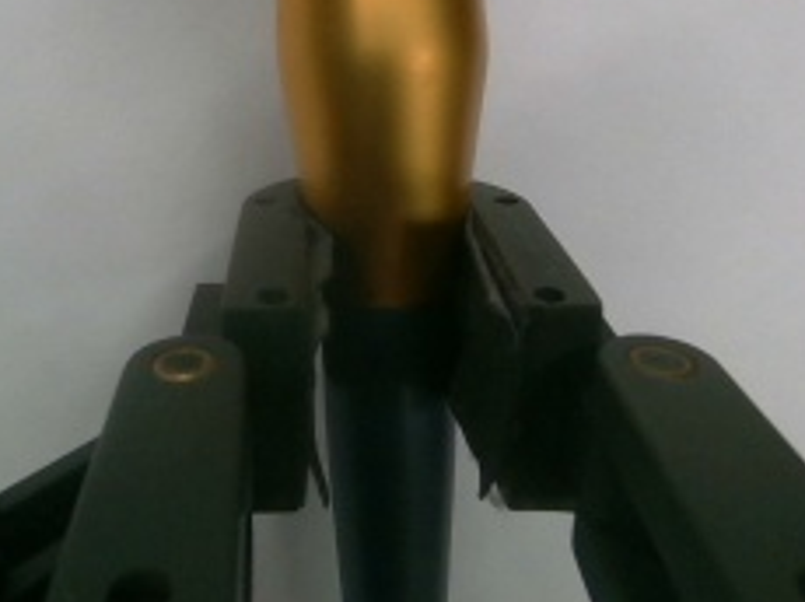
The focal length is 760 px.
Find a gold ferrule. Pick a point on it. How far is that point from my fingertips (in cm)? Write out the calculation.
Where the fingertips would meet: at (373, 247), depth ≈ 11.4 cm
Gold ferrule: at (383, 40), depth ≈ 7.2 cm
Ahead = object depth − fingertip depth = 7.2 − 11.4 = -4.2 cm
Right of the fingertips ≈ -0.3 cm
Down from the fingertips ≈ -2.2 cm
Straight-line distance = √(ahead² + right² + down²) = √((-4.2)² + (-0.3)² + (-2.2)²) = 4.8 cm
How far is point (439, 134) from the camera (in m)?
0.076
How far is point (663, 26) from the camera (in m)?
0.144
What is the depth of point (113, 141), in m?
0.120
